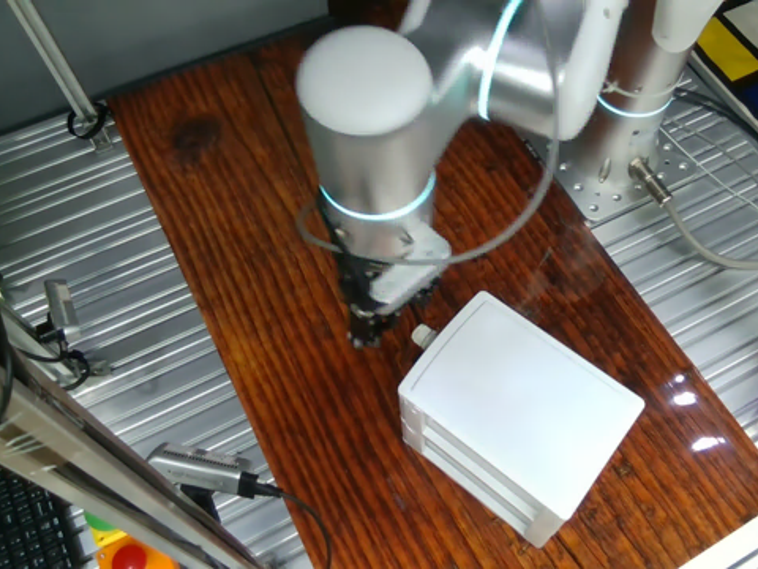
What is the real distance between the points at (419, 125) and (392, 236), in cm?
13.3
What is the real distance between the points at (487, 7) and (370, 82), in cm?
15.3
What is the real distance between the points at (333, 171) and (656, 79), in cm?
62.8
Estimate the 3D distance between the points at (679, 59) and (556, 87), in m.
0.517
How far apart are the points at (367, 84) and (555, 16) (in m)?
0.176
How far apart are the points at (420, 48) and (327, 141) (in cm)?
9.4
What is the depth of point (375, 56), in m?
0.475
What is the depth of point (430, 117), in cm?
53.0
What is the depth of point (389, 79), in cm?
47.3
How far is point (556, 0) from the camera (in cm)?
55.5
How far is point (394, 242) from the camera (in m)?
0.640
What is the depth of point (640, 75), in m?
1.008
